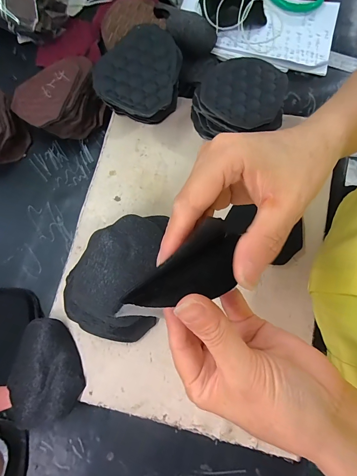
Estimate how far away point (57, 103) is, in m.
0.358
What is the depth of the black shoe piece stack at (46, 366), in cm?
30.3
